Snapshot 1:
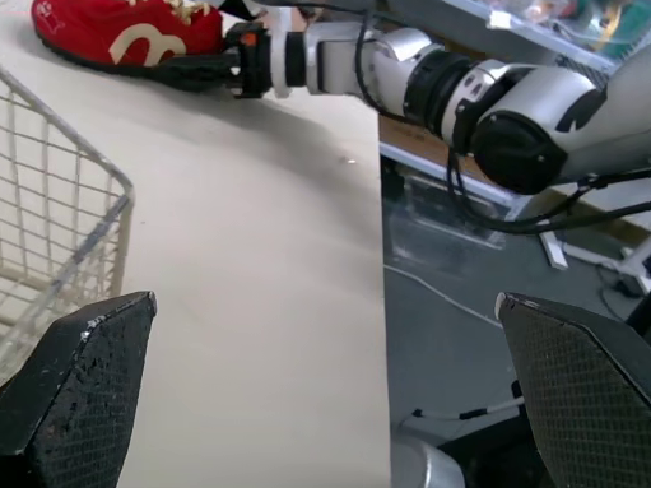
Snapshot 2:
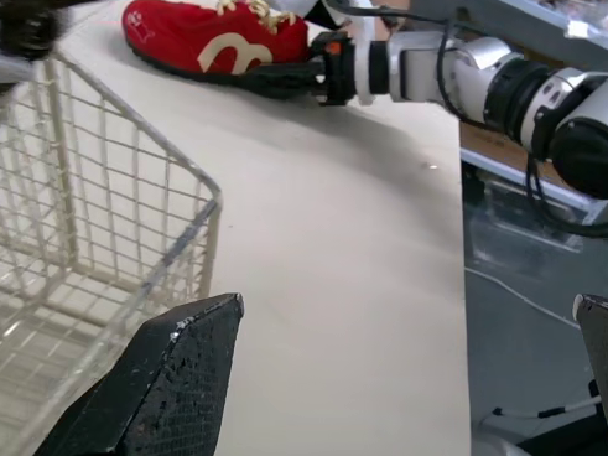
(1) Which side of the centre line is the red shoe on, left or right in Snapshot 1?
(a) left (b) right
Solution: a
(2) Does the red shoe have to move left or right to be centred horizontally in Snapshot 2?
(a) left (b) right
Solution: b
